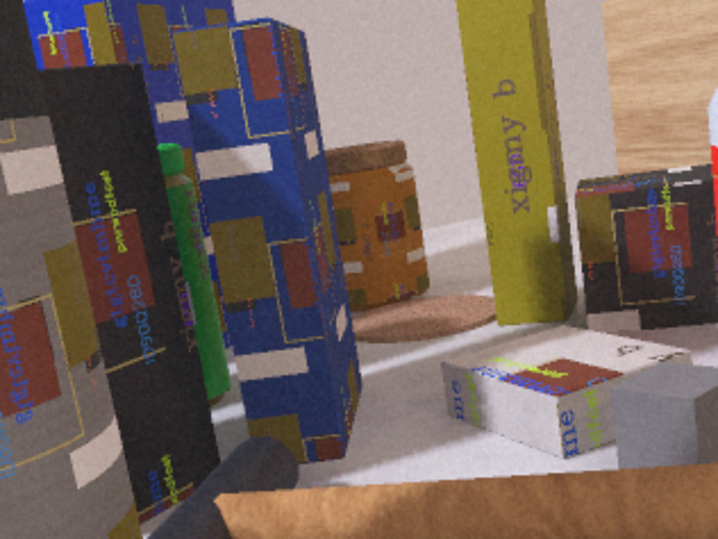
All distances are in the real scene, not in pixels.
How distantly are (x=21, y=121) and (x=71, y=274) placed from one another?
34mm

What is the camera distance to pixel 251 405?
423mm

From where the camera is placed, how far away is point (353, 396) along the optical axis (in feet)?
1.58

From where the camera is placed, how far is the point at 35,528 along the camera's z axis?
214mm

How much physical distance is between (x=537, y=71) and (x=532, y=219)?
83mm

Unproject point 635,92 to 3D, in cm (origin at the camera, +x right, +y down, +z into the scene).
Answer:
(30.8, -19.7, 113.7)

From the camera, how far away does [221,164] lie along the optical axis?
1.334ft

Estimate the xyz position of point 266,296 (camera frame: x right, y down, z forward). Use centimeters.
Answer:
(-3.7, 1.1, 41.5)

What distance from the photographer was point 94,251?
377 mm

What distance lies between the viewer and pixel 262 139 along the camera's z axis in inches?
15.90

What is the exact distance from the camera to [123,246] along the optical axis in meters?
0.39

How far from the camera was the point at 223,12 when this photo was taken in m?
0.71

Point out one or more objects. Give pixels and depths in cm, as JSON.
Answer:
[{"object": "box", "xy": [516, 142], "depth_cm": 58.3}, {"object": "coaster", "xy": [423, 319], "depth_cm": 64.1}, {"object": "block", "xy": [680, 417], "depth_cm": 33.4}]
